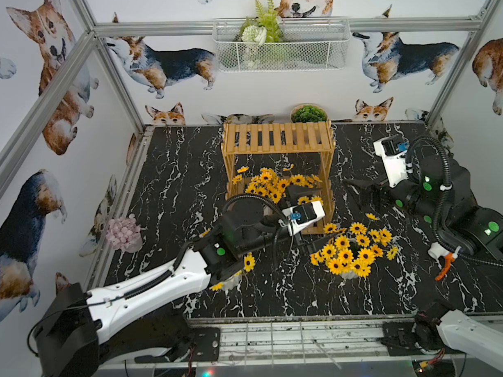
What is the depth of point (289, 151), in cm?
79.4
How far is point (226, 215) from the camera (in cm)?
53.0
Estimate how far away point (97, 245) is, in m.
0.969
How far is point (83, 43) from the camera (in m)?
0.884
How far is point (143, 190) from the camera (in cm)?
105.0
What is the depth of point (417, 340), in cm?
72.9
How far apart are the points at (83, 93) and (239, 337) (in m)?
0.804
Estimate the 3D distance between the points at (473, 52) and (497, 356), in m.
0.879
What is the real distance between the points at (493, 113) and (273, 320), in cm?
88.9
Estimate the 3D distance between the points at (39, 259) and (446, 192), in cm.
86.7
